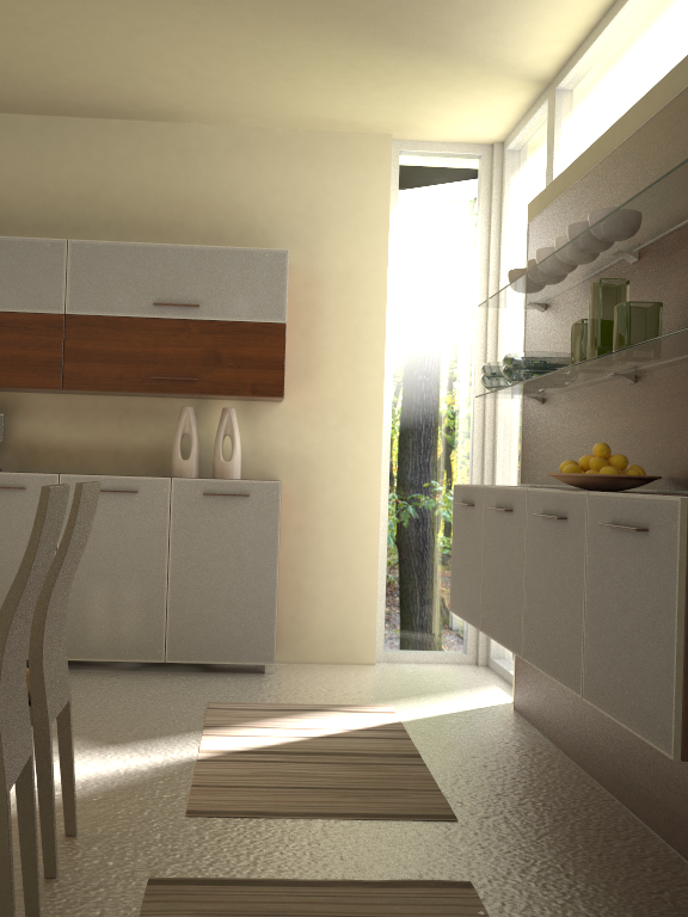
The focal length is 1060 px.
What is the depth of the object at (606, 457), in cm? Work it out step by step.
Edges: (559, 468), (644, 471)
Real size ≈ 26.3 cm
Size in the image = sqrt((644 - 559)^2 + (471 - 468)^2) = 85 px
Distance from the camera = focal length * real size / size in the image = 1060 * 26.3 / 85 = 328.0 cm
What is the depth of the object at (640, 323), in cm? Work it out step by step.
Edges: (633, 301), (633, 346)
Real size ≈ 13.2 cm
Size in the image = 346 - 301 = 45 px
Distance from the camera = focal length * real size / size in the image = 1060 * 13.2 / 45 = 310.9 cm
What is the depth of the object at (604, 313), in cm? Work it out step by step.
Edges: (609, 278), (605, 354)
Real size ≈ 23.9 cm
Size in the image = sqrt((609 - 605)^2 + (354 - 278)^2) = 76 px
Distance from the camera = focal length * real size / size in the image = 1060 * 23.9 / 76 = 333.3 cm
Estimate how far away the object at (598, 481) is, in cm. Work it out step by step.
Edges: (549, 474), (654, 480)
Real size ≈ 32.3 cm
Size in the image = sqrt((654 - 549)^2 + (480 - 474)^2) = 105 px
Distance from the camera = focal length * real size / size in the image = 1060 * 32.3 / 105 = 326.1 cm
